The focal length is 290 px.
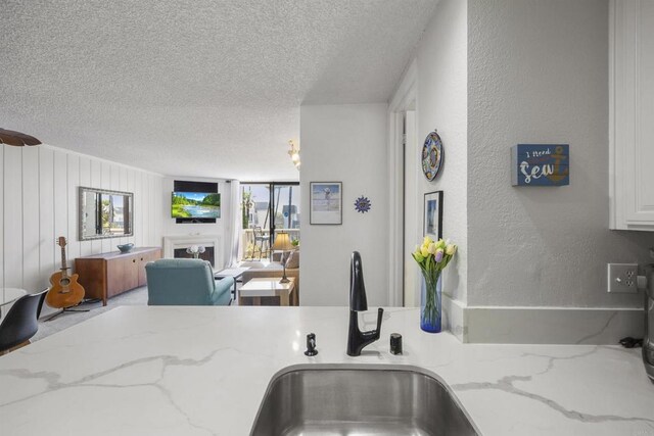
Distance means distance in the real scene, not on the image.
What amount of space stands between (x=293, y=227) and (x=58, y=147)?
15.6 ft

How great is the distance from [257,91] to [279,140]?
4.59 feet

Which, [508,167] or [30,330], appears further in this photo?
[30,330]

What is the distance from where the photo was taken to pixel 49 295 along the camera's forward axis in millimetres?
3799

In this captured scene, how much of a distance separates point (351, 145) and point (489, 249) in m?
1.67

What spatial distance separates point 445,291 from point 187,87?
2146mm

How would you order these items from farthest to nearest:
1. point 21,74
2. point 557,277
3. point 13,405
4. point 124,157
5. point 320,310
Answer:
1. point 124,157
2. point 21,74
3. point 320,310
4. point 557,277
5. point 13,405

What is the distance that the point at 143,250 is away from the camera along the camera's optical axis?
17.6 ft

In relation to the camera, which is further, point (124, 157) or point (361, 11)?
point (124, 157)

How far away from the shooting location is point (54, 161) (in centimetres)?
407

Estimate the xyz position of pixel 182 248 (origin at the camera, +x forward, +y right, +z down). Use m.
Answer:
(6.79, -3.36, 0.71)

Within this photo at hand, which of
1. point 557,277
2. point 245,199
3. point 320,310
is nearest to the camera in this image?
point 557,277

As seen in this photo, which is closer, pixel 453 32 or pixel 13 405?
pixel 13 405

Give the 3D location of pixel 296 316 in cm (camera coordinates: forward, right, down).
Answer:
(125, -13, 42)

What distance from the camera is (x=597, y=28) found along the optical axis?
996 millimetres

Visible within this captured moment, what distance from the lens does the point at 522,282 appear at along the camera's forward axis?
102 cm

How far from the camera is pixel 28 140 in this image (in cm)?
195

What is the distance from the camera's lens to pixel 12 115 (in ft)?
8.59

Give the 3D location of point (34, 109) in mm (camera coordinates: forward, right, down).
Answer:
(2484, -2489, -921)

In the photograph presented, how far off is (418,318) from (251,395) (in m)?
0.78

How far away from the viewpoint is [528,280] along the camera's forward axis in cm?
101

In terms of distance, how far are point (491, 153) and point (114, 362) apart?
136cm

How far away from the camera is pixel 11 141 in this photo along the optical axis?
6.11 ft
